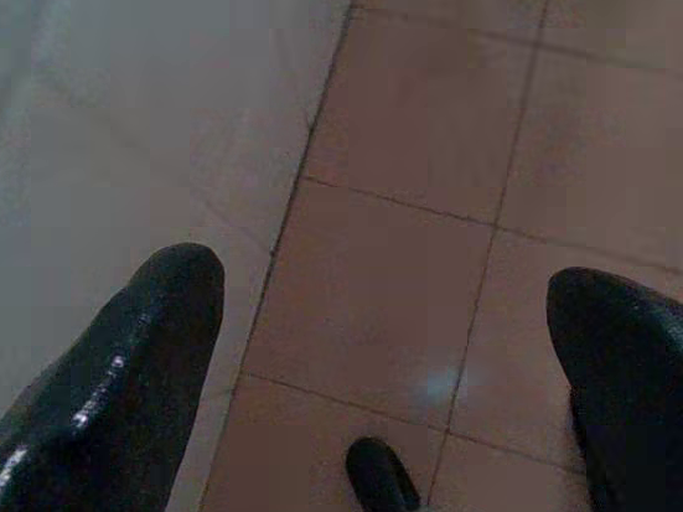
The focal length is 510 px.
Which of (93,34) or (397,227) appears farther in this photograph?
(397,227)

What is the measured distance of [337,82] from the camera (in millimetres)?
749

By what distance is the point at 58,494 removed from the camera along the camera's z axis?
5.4 centimetres

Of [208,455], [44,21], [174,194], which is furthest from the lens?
[208,455]

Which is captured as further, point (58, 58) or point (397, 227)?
point (397, 227)

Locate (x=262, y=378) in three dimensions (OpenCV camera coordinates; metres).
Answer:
(-0.107, 0.166, 0.689)

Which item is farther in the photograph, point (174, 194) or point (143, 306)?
point (174, 194)

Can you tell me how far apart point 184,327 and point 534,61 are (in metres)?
0.812

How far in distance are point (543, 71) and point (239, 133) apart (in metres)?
0.534

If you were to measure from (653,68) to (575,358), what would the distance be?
2.823 ft

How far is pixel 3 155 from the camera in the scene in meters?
0.218

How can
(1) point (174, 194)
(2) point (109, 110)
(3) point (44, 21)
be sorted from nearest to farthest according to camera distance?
(3) point (44, 21) → (2) point (109, 110) → (1) point (174, 194)

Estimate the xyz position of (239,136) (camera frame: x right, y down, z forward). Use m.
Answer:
(-0.090, -0.105, 0.445)

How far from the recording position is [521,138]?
0.733 meters

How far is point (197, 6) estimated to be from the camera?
32.4 cm

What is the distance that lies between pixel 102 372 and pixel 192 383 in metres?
0.026

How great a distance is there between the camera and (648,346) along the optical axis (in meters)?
0.070

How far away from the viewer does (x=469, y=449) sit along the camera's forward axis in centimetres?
66.4

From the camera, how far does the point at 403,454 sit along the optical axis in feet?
2.189

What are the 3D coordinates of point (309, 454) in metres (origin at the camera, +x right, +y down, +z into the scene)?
(-0.042, 0.262, 0.673)

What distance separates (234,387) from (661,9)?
870mm

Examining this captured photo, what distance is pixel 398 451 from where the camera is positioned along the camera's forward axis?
668 millimetres

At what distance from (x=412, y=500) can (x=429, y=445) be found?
0.070m
